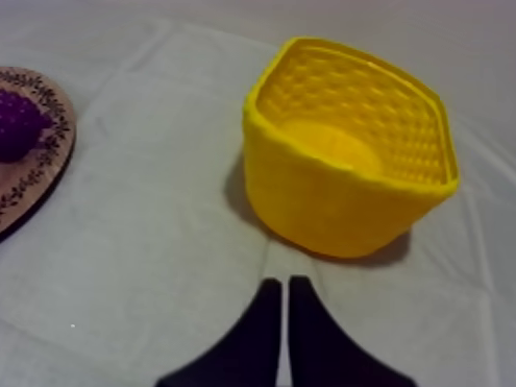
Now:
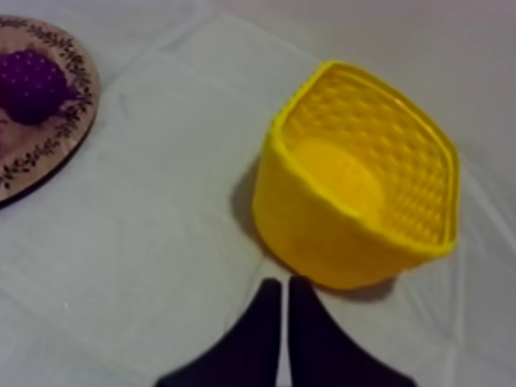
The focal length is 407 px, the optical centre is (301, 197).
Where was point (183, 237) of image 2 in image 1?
[183, 236]
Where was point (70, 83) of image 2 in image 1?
[43, 113]
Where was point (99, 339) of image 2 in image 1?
[114, 353]
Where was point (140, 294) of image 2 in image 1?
[148, 301]
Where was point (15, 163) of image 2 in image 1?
[2, 199]
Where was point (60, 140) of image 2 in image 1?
[44, 169]
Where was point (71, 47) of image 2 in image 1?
[41, 83]
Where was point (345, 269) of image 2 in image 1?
[353, 232]
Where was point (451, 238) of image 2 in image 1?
[454, 176]
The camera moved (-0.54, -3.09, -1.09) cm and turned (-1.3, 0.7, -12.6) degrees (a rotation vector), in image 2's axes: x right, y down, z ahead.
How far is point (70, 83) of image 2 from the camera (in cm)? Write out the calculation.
Same point in image 1: (43, 113)
Lens distortion: too large to triangulate
Estimated depth ≈ 35.6 cm
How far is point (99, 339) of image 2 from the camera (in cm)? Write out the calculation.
Same point in image 1: (114, 353)
Lens distortion: too large to triangulate
Estimated depth ≈ 24.5 cm
